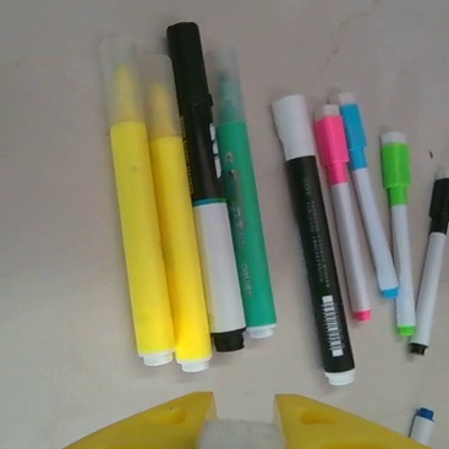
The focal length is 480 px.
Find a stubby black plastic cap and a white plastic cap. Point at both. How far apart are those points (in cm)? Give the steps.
Stubby black plastic cap: pixel (185, 50), depth ≈ 21.0 cm
White plastic cap: pixel (291, 115), depth ≈ 23.5 cm
Gap across the image ≈ 5.4 cm
Depth gap = 23.5 - 21.0 = 2.5 cm
Total distance = sqrt(gap across the image^2 + depth gap^2) = sqrt(5.4^2 + 2.5^2) = 6.0 cm
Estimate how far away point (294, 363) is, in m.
0.234
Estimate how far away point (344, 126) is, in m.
0.256
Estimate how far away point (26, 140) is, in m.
0.186
